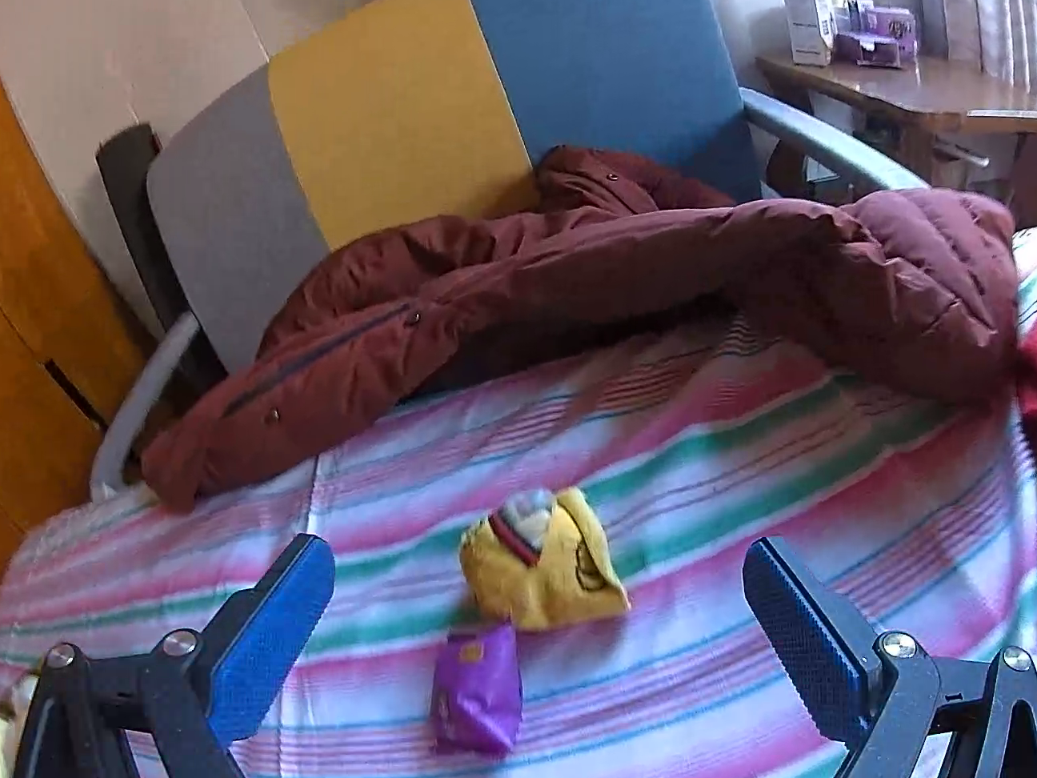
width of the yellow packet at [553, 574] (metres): 0.064
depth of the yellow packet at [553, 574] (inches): 7.8
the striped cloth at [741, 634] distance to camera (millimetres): 187
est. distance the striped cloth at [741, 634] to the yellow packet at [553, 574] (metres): 0.090
